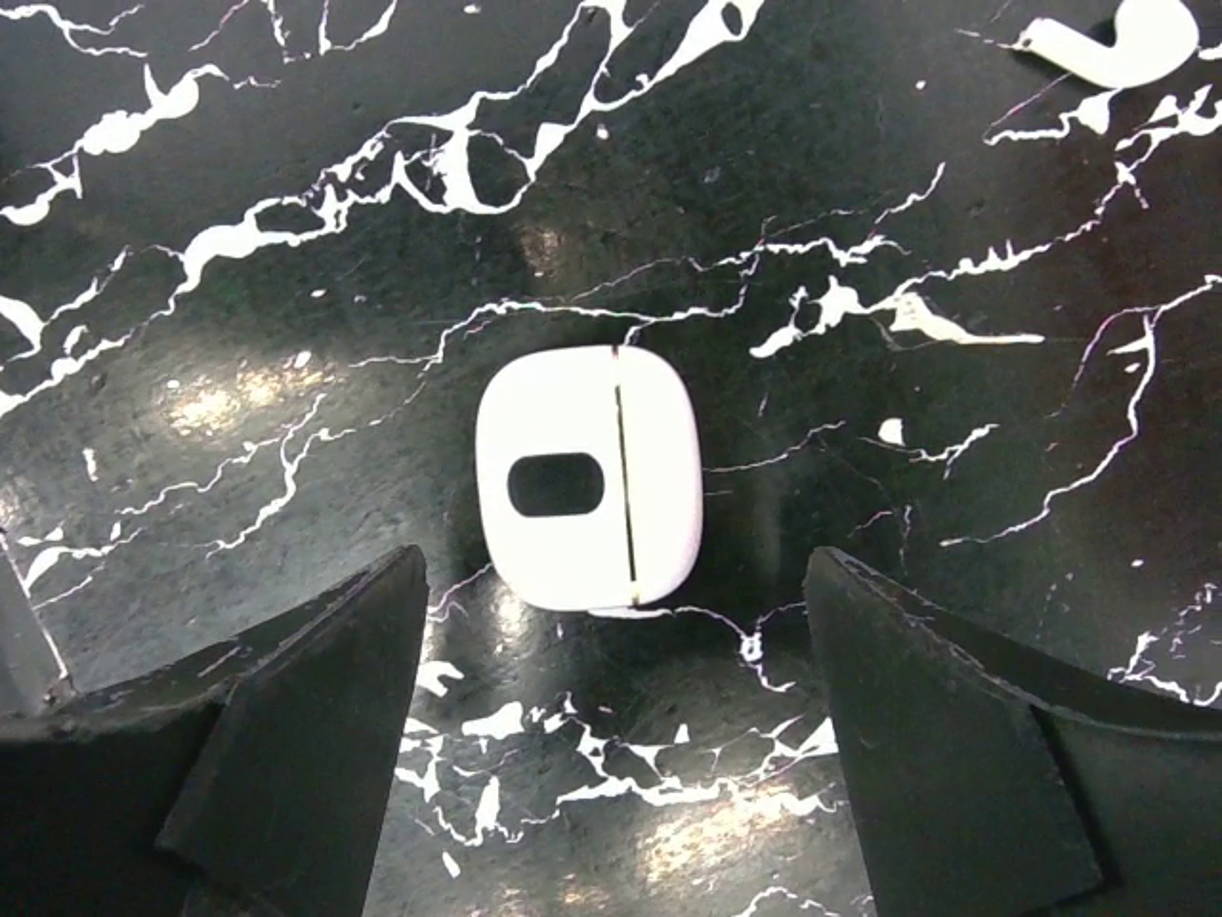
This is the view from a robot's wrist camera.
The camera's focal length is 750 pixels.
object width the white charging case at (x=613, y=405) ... 4 cm
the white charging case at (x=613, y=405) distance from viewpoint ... 15 cm
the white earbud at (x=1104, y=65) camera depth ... 16 cm
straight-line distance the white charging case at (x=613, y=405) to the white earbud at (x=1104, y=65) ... 13 cm
